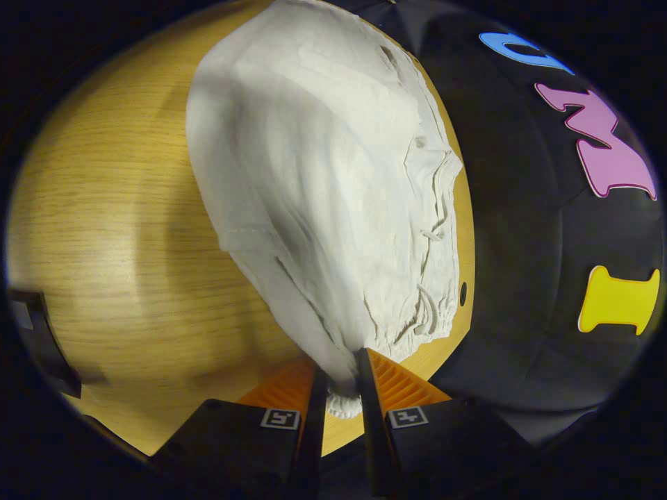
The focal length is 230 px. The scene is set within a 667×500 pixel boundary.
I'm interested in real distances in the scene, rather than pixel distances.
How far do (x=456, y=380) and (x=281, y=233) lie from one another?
26.64 inches

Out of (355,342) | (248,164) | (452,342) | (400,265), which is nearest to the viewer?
(248,164)

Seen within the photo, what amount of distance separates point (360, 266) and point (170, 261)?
118mm

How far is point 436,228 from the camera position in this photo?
0.262 metres

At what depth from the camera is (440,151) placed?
0.908ft

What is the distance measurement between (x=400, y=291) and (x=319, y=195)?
118mm

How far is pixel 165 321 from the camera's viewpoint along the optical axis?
0.243ft

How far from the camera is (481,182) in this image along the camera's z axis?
468 mm

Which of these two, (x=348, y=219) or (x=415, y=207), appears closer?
(x=348, y=219)

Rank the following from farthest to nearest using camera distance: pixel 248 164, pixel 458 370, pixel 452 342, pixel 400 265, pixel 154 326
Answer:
pixel 458 370 → pixel 452 342 → pixel 400 265 → pixel 248 164 → pixel 154 326

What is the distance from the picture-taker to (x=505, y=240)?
0.427m

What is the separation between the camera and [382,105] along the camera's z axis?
0.182 m

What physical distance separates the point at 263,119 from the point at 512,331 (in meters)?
0.644

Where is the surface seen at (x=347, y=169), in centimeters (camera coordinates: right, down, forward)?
(1.0, -6.4, 14.6)

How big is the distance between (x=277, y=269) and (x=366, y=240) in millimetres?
78

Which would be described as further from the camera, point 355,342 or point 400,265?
point 400,265

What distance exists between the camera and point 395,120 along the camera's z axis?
0.649 feet

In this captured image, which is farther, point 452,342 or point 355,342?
point 452,342

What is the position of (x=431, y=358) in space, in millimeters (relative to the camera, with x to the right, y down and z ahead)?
(156, 194, 287)

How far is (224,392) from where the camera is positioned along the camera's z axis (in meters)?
0.087

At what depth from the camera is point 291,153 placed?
115 millimetres

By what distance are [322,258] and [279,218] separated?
0.117 ft

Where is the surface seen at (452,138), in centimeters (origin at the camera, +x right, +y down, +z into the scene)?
(31.1, -33.3, 45.2)
